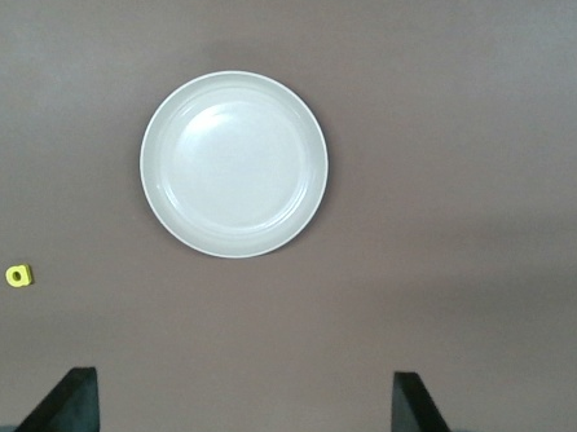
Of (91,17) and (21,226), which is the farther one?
(21,226)

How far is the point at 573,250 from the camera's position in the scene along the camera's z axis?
57.0 centimetres

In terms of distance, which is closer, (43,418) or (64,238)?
(43,418)

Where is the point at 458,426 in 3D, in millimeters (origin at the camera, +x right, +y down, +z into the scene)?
(203, 251, 606)

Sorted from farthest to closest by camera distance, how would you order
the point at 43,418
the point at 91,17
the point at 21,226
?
the point at 21,226
the point at 91,17
the point at 43,418

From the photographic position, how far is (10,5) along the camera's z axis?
524 millimetres

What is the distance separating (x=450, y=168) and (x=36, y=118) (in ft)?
1.515

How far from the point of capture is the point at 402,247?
56.9 cm

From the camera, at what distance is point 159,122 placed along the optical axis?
0.527m

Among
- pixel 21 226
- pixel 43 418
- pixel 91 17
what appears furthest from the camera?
pixel 21 226

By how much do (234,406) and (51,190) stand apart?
1.085 ft

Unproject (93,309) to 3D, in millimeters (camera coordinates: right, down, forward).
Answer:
(-227, 109, 584)

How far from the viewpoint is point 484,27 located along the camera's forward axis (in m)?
0.528

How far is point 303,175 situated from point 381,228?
0.351 feet

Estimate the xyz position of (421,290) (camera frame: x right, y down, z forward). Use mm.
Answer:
(152, 85, 578)

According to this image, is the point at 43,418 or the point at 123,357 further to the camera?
the point at 123,357

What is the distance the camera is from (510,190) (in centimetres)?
55.8

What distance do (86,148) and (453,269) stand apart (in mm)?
436

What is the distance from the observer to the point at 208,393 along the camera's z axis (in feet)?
1.972

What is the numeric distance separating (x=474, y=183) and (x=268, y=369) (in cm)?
31.9

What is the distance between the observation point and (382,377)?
1.955 ft

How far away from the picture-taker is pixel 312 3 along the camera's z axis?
0.524m

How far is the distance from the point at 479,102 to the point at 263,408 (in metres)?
0.430
